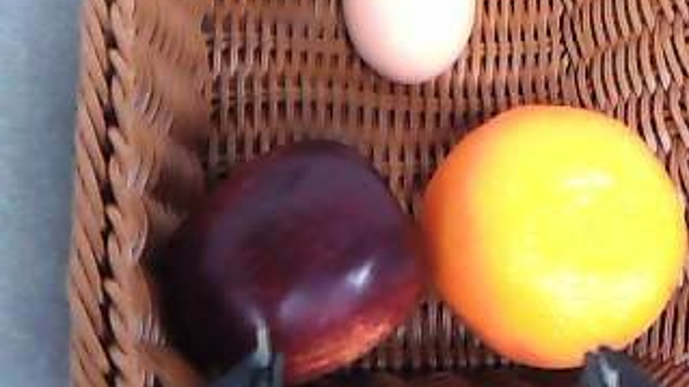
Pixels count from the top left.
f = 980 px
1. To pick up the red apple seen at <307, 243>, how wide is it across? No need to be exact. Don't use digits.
Seven centimetres
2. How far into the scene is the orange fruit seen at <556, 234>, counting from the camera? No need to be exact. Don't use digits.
Twenty-six centimetres
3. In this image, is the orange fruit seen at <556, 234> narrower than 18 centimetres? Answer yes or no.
Yes
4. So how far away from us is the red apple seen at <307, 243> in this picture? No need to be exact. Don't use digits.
Twenty-five centimetres
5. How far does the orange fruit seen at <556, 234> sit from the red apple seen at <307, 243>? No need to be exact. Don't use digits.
Seven centimetres
